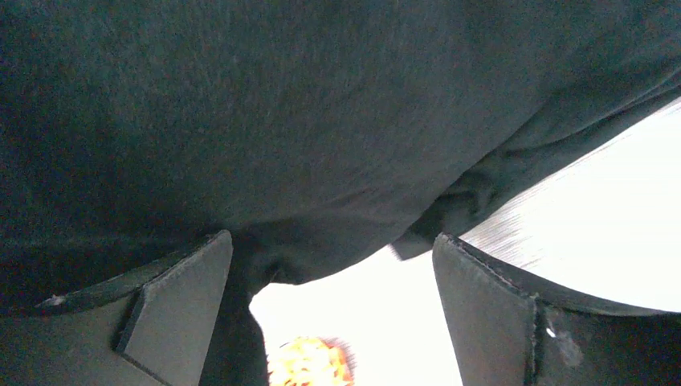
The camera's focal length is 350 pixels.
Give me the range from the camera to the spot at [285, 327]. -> 40.0 cm
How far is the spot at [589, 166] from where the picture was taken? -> 27.1 cm
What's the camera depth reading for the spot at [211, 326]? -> 12.8 cm
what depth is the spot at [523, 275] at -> 9.5 cm
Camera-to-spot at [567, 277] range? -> 25.6 cm
